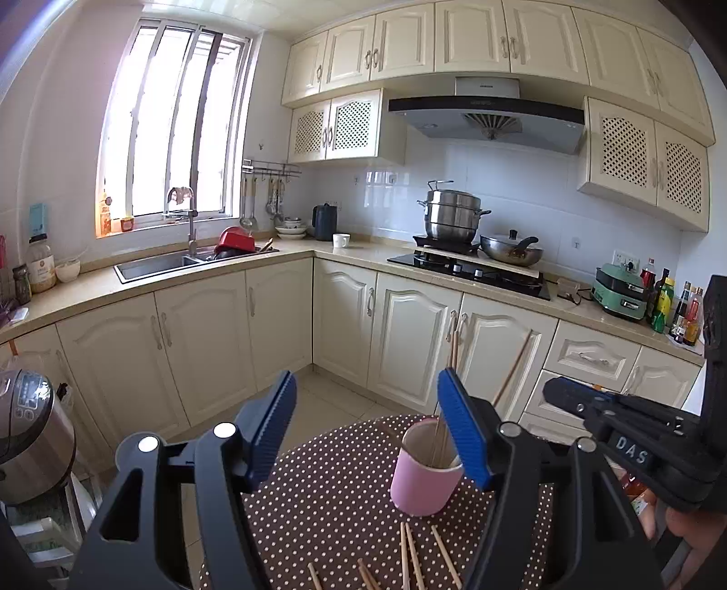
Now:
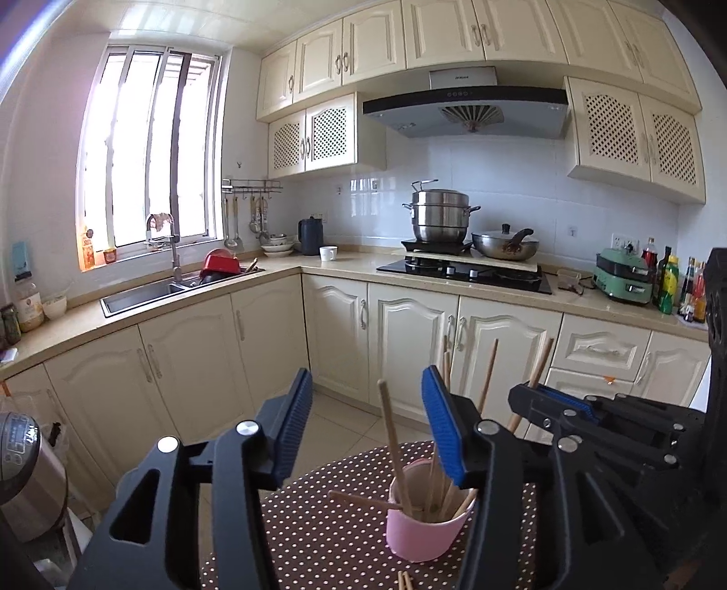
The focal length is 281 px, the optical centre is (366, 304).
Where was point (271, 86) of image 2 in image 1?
[298, 73]
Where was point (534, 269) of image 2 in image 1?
[536, 275]
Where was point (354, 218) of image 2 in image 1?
[367, 208]
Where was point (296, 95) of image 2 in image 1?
[323, 85]
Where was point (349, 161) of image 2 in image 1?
[369, 154]
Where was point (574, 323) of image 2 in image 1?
[569, 330]
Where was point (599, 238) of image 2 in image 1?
[601, 253]
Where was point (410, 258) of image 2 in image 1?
[420, 253]
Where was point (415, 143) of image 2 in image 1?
[434, 143]
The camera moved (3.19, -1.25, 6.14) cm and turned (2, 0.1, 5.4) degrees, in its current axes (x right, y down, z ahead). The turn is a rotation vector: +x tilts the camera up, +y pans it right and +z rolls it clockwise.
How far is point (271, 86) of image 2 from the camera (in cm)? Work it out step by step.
Same point in image 1: (298, 73)
Lens distortion: too large to triangulate
Depth by eye ≈ 137.0 cm
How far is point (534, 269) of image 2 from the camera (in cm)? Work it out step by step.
Same point in image 1: (536, 275)
Lens distortion: too large to triangulate
Depth by eye ≈ 92.9 cm
